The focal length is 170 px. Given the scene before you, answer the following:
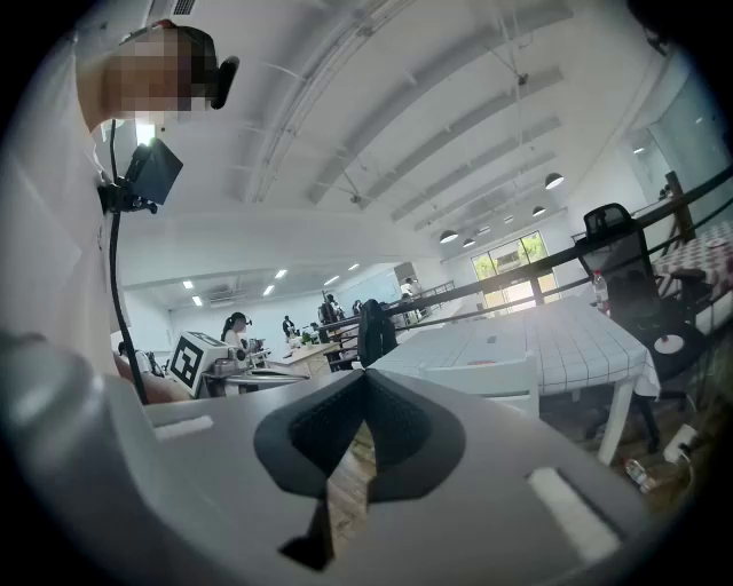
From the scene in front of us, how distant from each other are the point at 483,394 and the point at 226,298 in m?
5.986

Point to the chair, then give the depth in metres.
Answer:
(493,379), 0.419 metres

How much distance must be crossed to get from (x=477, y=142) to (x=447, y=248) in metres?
3.828

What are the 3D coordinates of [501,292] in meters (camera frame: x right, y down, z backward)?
(5.276, 0.206, -5.794)

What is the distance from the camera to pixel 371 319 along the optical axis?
1.649 metres

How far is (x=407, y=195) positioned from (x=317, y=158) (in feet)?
8.521

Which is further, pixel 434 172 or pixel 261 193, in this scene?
pixel 434 172

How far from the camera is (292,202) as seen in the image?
10.346ft

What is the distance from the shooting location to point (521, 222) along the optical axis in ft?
14.158

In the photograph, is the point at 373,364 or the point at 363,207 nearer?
the point at 373,364

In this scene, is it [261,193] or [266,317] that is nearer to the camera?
[261,193]

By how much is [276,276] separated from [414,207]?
172.86 inches

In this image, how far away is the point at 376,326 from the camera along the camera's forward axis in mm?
1637

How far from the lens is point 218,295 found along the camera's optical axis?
422.6 centimetres

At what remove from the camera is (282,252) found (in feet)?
9.658

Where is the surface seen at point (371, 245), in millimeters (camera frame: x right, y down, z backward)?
(139, -1063, -4333)

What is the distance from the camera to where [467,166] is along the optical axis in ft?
11.157

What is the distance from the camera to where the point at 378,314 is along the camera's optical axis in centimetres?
169.6
